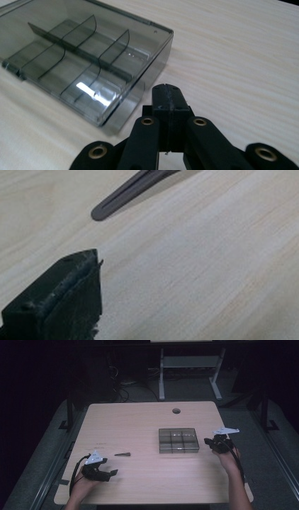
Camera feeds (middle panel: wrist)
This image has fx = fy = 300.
1. 0.4 m: is the hair clip at <153, 170> farther than that from the camera?
A. Yes
B. No
B. No
2. What's the depth to pixel <248, 292>?
A. 0.186 m
B. 0.130 m
C. 0.381 m
D. 0.266 m
B. 0.130 m
3. Report the depth value at pixel <259, 213>.
A. 0.107 m
B. 0.152 m
B. 0.152 m
4. the depth at pixel <91, 324>?
A. 0.091 m
B. 0.044 m
C. 0.190 m
A. 0.091 m
